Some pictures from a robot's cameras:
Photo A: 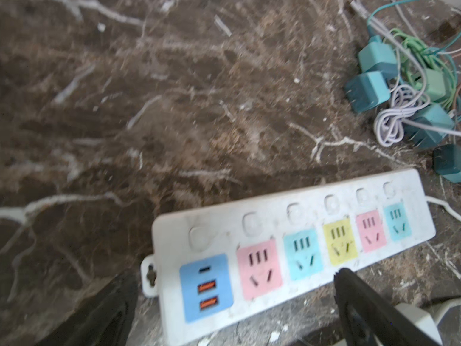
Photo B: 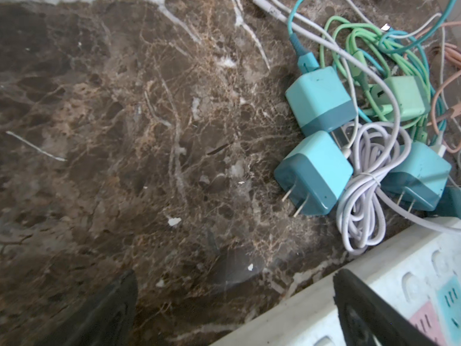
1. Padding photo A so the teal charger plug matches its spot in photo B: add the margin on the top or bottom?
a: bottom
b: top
b
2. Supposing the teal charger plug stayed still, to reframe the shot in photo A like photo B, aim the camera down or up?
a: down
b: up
b
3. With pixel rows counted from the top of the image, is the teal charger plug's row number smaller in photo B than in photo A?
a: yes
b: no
b
